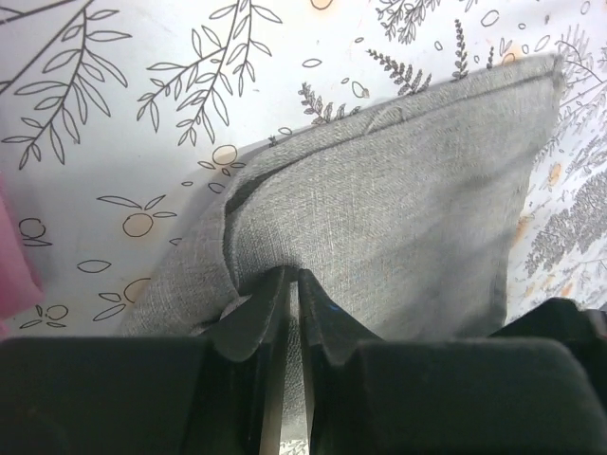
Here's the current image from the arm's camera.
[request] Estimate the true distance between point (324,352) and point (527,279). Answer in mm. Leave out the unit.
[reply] 298
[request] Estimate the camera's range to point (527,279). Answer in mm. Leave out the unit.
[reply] 300
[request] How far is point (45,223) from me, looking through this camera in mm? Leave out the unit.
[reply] 98
